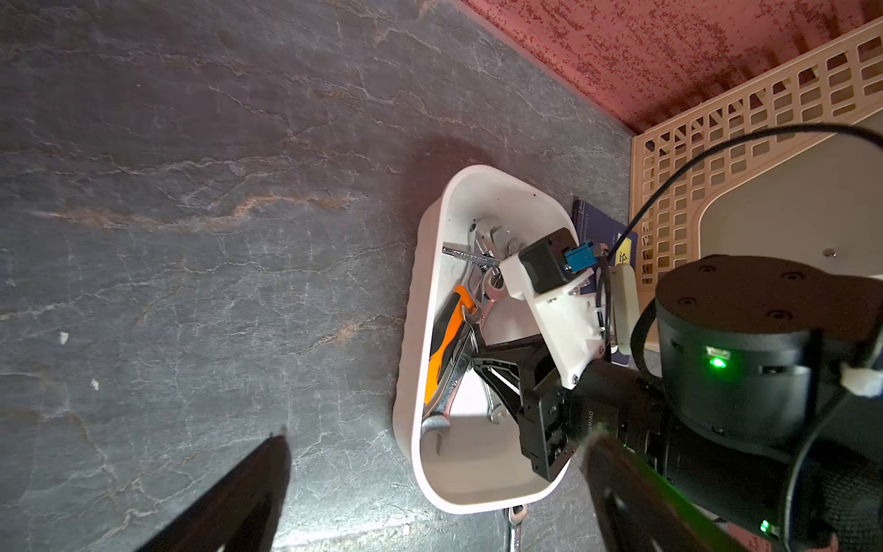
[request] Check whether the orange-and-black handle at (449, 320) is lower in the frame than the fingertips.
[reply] no
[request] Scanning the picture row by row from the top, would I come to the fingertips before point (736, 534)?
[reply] yes
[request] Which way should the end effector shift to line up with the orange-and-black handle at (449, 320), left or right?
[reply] right
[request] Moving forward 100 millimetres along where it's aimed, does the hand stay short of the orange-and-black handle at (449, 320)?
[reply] yes
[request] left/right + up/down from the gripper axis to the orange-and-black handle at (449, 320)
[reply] right by 11 millimetres, down by 77 millimetres
